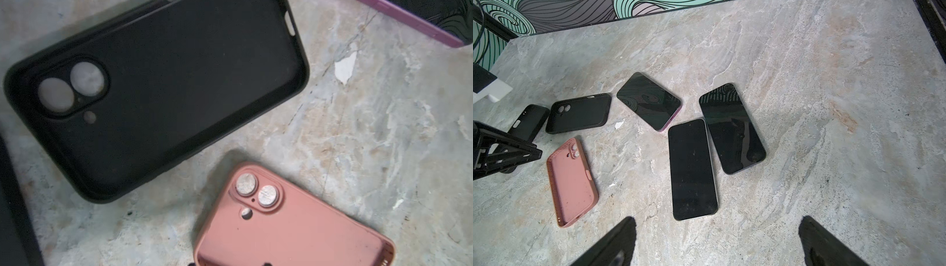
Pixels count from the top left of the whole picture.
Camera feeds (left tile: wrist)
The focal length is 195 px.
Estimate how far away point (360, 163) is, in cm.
14.6
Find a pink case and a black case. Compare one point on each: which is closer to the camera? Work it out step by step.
Pink case: pixel (293, 247), depth ≈ 14.6 cm
Black case: pixel (159, 94), depth ≈ 11.1 cm
Compare the depths: 11.1 < 14.6
Answer: black case
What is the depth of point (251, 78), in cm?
11.9
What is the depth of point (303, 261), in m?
0.150
